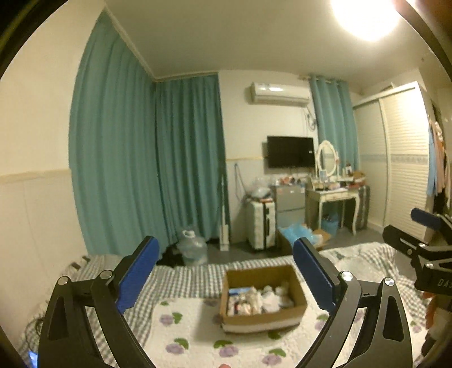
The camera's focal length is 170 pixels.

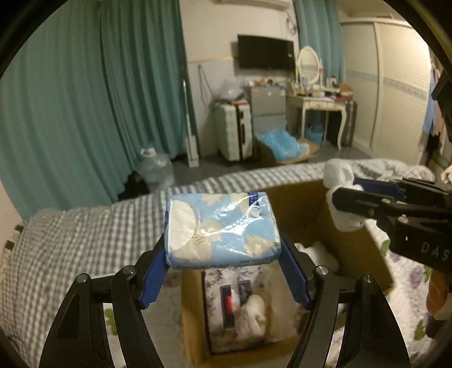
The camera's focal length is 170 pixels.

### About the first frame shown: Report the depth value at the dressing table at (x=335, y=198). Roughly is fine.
About 1.9 m.

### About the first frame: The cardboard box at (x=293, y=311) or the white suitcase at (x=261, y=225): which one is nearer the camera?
The cardboard box.

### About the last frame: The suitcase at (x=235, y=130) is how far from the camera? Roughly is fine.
About 1.6 m.

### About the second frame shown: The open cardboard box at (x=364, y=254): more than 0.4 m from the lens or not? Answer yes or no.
No.

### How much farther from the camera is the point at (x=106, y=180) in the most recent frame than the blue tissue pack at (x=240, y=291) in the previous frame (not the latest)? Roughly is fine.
0.8 m.

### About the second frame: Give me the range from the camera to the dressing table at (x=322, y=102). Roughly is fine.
About 1.6 m.

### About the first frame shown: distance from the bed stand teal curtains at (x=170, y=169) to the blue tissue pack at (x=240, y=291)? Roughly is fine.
About 2.0 m.

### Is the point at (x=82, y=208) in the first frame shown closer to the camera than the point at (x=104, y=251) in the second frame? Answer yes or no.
No.

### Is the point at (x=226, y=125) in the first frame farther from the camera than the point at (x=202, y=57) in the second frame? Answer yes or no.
Yes.

